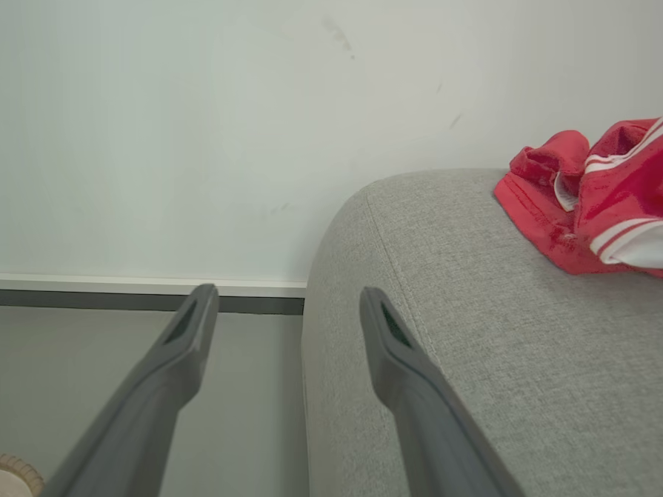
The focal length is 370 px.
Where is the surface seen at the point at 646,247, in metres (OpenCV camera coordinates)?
(0.136, 0.000, 0.165)

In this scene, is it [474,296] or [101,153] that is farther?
[101,153]

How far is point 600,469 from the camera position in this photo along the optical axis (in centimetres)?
12.9

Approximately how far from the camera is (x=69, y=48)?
372 mm

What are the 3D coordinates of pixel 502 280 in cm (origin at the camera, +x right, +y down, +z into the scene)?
(9.5, 1.8, 21.0)

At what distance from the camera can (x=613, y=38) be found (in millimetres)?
443

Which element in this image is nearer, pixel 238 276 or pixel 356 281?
pixel 356 281

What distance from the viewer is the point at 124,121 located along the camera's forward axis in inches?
16.65

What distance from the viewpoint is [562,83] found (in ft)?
1.532

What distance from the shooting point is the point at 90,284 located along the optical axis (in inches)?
21.21

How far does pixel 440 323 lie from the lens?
196mm

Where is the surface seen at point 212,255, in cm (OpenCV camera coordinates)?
(-18.9, 1.0, 55.2)

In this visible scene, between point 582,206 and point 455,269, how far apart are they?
7.2 cm

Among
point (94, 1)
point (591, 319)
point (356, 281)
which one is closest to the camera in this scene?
point (591, 319)

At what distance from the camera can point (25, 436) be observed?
0.383 meters

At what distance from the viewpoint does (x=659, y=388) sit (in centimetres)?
15.2

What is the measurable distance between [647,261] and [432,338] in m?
0.098

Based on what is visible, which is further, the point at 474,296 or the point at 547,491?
the point at 474,296

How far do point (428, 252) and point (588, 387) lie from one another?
113mm

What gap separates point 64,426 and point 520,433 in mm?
513

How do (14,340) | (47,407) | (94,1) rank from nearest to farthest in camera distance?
(94,1)
(47,407)
(14,340)

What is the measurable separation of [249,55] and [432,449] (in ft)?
1.440

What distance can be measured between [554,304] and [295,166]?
364mm
